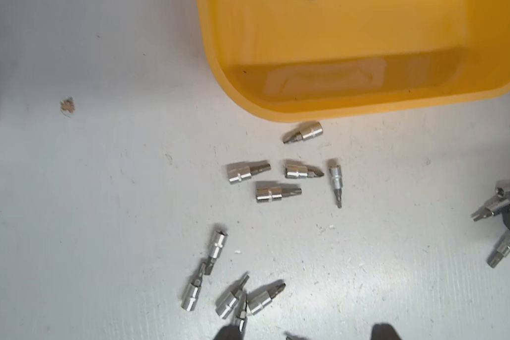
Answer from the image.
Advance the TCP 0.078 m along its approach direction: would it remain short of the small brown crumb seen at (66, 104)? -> yes
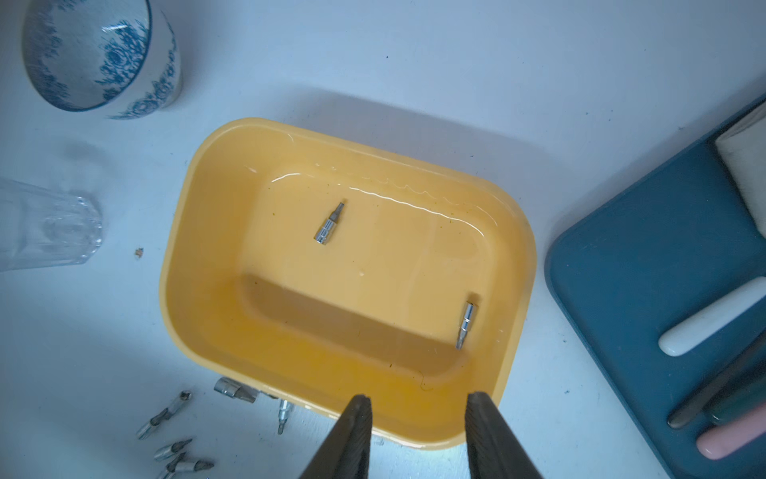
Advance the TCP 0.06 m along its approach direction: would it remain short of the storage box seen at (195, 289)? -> yes
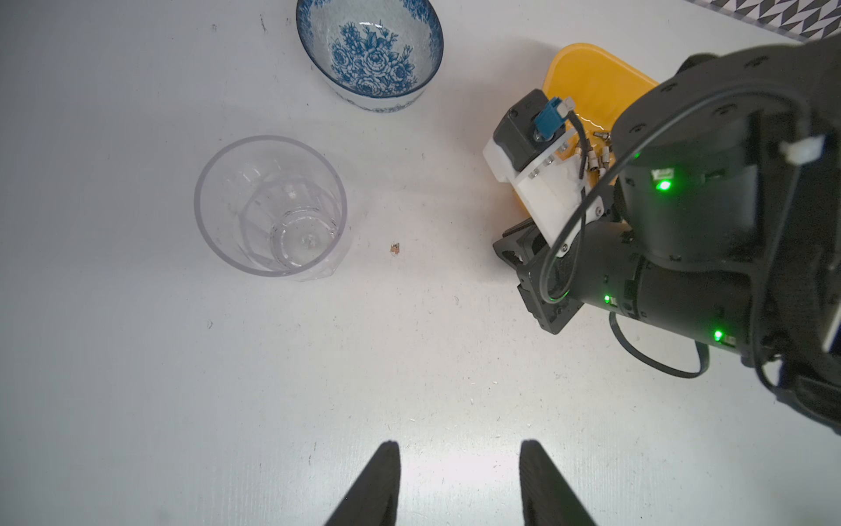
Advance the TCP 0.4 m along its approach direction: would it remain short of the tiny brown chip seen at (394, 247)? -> no
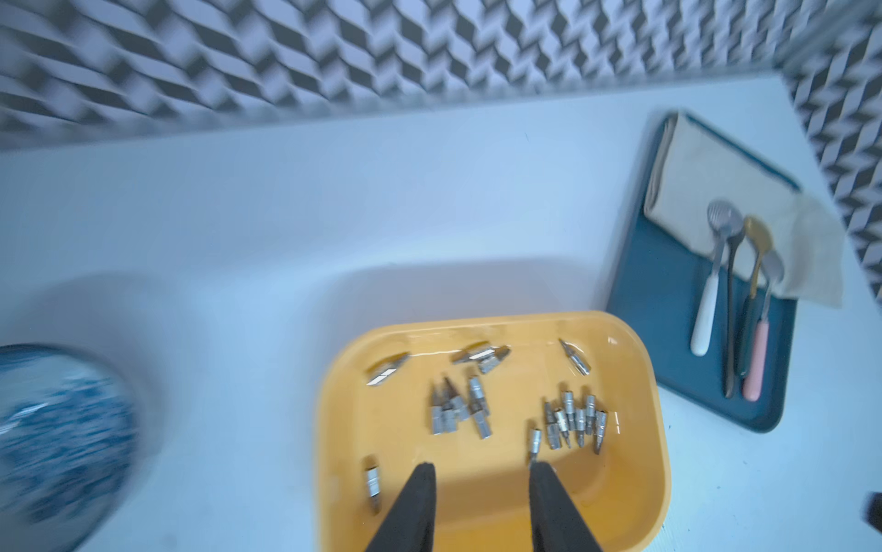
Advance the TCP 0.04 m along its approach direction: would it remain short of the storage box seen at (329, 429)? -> yes
